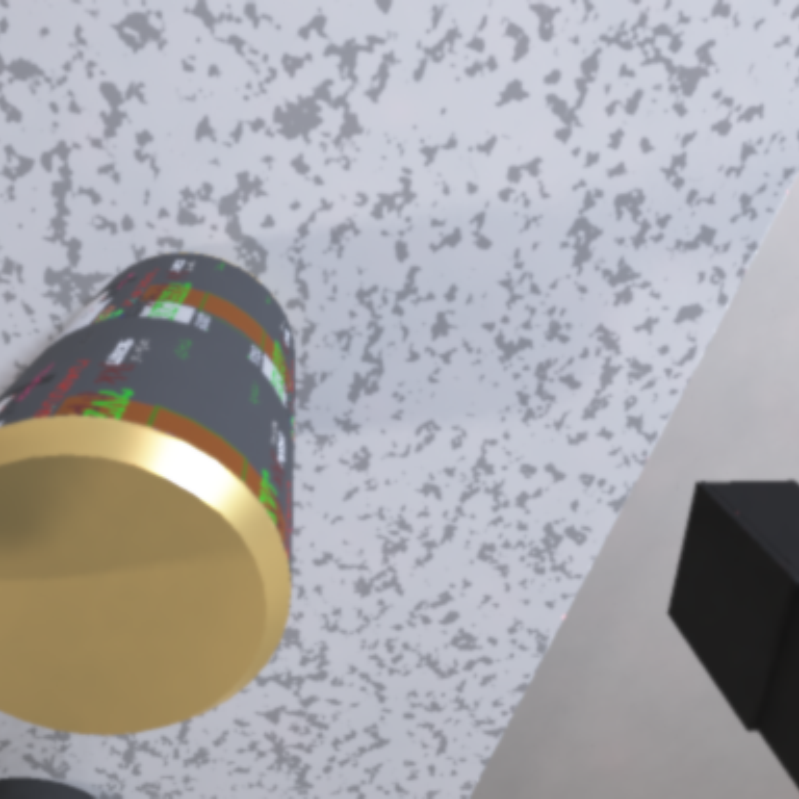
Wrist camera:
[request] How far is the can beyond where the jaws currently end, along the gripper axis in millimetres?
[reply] 10
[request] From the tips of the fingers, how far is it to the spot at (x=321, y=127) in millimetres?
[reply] 142
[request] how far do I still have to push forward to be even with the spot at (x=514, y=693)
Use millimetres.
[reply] 139
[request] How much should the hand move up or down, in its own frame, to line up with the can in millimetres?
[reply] up by 3
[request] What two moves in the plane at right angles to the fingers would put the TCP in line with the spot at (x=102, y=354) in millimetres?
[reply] left by 41 and up by 17
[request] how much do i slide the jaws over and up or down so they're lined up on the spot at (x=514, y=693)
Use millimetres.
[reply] right by 80 and down by 170
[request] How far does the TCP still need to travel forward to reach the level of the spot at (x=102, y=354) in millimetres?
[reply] 41
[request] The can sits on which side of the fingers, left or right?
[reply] left
